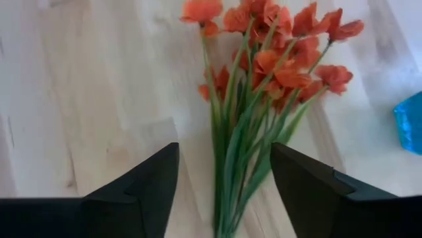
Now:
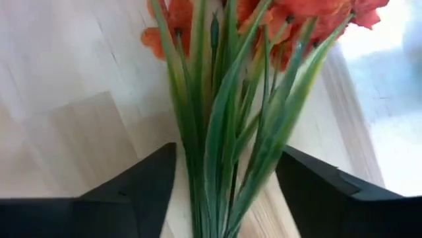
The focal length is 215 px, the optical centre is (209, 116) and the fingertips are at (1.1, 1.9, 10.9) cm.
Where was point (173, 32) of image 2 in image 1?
[216, 88]
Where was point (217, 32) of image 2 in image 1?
[241, 89]
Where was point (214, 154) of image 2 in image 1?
[231, 161]
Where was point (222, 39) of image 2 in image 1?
[243, 95]
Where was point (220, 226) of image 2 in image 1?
[231, 208]
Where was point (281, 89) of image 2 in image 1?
[276, 125]
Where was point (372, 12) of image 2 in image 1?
[340, 85]
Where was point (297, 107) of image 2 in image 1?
[286, 138]
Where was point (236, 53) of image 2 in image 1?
[249, 103]
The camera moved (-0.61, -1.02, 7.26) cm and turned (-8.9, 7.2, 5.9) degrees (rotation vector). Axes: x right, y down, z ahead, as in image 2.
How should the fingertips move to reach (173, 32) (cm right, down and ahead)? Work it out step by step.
Match in image 1: (216, 88)
Lens distortion: small
With the camera's turn undone = (216, 88) rotated by (8.9, -7.2, -5.9) degrees = (184, 54)
Disparity in y = 54 - 32 = 22 px
Pixels from centre = 54 - 116 = -62 px
Depth = (focal length * move down - pixels from centre * move ahead) / disparity = (215 * (-1.02) - (-62) * 7.26) / 22 = (-219.3 - (-450.12)) / 22 = 230.82 / 22 = 10.5 cm
Right of the camera = (x - centre x) * depth / focal length = (173 - 209) * 10.5 / 215 = -1.8 cm
Down from the camera = (y - centre y) * depth / focal length = (32 - 116) * 10.5 / 215 = -4.1 cm
Offset = (right, down, depth) - fingertips = (-1.8, -4.1, 10.5) - (1.1, 1.9, 10.9) = (-2.9, -6.0, -0.4) cm
Would the fingertips close on that exact spot? no
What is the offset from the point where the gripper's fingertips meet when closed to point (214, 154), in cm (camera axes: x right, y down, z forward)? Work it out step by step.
Match in image 1: (231, 161)
Lens distortion: small
With the camera's turn undone = (231, 161) rotated by (8.9, -7.2, -5.9) degrees = (206, 126)
Disparity in y = 126 - 154 = -28 px
Pixels from centre = 126 - 116 = 10 px
Depth = (focal length * move down - pixels from centre * move ahead) / disparity = (215 * (-1.02) - 10 * 7.26) / (-28) = (-219.3 - 72.6) / (-28) = -291.9 / (-28) = 10.4 cm
Right of the camera = (x - centre x) * depth / focal length = (214 - 209) * 10.4 / 215 = 0.2 cm
Down from the camera = (y - centre y) * depth / focal length = (154 - 116) * 10.4 / 215 = 1.8 cm
Offset = (right, down, depth) - fingertips = (0.2, 1.8, 10.4) - (1.1, 1.9, 10.9) = (-0.9, -0.1, -0.5) cm
Would the fingertips close on that exact spot? yes
